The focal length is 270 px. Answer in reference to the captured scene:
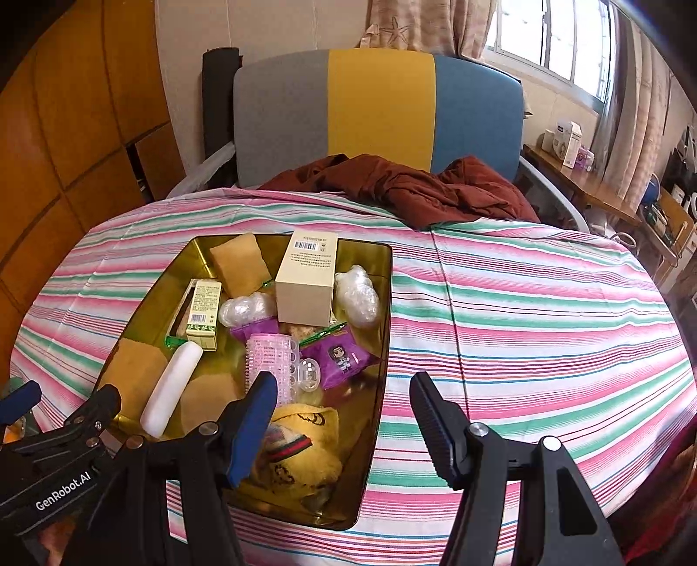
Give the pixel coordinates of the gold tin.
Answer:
(384, 278)

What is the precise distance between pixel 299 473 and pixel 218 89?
4.129ft

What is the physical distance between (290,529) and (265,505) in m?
0.029

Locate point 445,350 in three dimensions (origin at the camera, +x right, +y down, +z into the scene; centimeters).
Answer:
(10.7, 4.8, 26.0)

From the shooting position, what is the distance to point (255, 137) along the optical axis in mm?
832

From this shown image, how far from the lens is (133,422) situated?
18.3 centimetres

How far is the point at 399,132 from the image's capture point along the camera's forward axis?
776 millimetres

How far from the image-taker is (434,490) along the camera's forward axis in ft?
0.557

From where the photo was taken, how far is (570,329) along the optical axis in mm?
277

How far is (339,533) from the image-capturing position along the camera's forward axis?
0.151m

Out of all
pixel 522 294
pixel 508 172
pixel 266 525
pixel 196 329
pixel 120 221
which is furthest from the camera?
pixel 508 172

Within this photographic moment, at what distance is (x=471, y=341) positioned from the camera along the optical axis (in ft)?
0.879

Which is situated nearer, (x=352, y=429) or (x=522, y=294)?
(x=352, y=429)

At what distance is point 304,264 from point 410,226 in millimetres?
232

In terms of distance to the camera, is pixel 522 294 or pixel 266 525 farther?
pixel 522 294

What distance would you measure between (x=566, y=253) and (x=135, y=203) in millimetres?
1490

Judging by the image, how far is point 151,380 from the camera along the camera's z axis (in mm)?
204

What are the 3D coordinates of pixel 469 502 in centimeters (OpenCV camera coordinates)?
(3.0, 4.7, 4.5)
